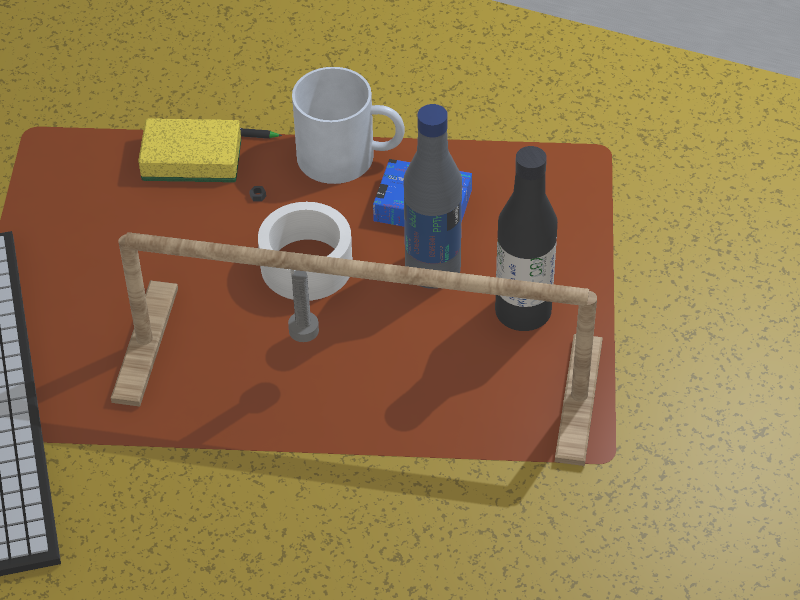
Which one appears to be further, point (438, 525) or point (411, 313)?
point (411, 313)

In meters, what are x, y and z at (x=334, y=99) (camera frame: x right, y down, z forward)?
(-0.074, -0.226, 2.254)

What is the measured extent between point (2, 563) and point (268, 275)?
0.43 m

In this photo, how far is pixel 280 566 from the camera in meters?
1.91

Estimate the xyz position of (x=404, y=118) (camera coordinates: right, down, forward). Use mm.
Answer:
(5, -209, 2303)

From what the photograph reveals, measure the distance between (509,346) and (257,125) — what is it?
0.43 meters

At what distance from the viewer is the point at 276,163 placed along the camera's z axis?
2259 mm

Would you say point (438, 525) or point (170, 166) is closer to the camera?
point (438, 525)

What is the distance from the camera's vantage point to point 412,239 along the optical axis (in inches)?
82.25

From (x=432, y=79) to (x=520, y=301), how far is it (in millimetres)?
395

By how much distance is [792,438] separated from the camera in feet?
6.57

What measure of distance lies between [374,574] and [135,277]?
38.3 cm

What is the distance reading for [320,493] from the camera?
196.8cm

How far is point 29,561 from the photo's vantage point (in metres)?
1.91

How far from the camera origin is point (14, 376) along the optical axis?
204.6 cm

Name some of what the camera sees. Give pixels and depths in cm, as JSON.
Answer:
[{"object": "mug", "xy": [340, 139], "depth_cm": 218.5}]

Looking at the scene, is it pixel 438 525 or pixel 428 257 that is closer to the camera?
pixel 438 525

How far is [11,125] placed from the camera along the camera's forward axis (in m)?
2.31
